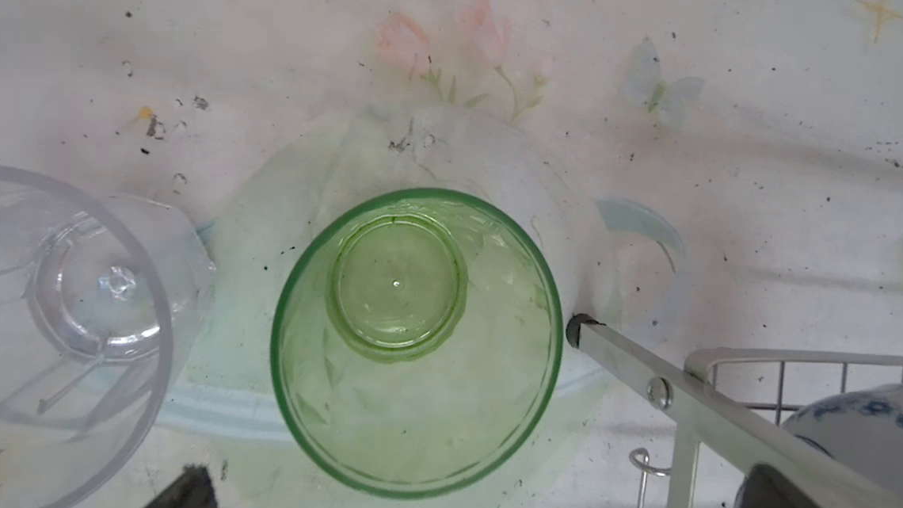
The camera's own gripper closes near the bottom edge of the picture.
Input: Check whether the dish rack at [725, 424] lies right of the TCP.
Output: yep
Input: how far till the fingertips are even with the dish rack at [725, 424]
[millimetres] Leave out the unit.
Output: 45
